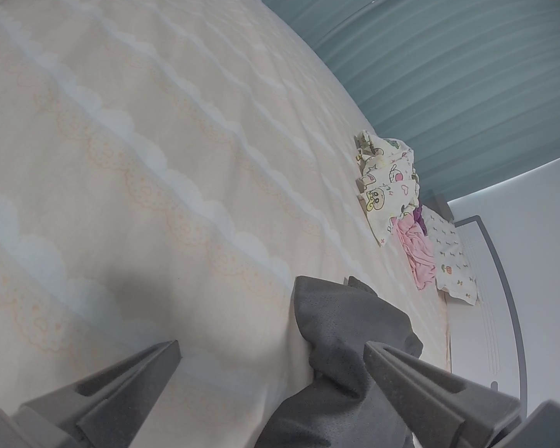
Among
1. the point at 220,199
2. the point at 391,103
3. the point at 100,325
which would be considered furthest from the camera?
the point at 391,103

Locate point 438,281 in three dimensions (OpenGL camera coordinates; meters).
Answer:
(0.824, -0.271, -0.851)

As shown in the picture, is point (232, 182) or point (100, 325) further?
point (232, 182)

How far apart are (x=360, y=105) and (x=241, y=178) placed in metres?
1.54

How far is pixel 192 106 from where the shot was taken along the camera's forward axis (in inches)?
5.29

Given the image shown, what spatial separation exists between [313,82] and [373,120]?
116.8 centimetres

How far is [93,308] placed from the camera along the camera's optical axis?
2.25 inches

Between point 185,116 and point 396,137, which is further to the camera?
point 396,137

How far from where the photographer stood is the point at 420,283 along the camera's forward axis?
1.619 ft

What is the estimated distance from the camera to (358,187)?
13.42 inches

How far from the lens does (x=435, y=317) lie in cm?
65.6

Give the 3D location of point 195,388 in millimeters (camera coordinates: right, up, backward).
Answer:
(-40, -77, -71)

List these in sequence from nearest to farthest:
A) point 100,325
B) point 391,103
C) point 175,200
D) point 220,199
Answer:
point 100,325 < point 175,200 < point 220,199 < point 391,103

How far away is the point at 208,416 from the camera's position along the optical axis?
0.07m

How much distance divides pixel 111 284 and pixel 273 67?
35.8 cm

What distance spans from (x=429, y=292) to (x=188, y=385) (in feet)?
2.99

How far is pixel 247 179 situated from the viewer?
0.15m

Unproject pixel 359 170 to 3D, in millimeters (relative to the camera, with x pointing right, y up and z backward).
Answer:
(161, 112, -394)

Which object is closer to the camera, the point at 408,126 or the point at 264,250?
the point at 264,250

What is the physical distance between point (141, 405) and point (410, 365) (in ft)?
0.35

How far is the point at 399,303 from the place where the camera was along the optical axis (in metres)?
0.32

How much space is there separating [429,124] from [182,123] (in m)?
1.73

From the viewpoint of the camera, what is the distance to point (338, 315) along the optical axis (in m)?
0.13
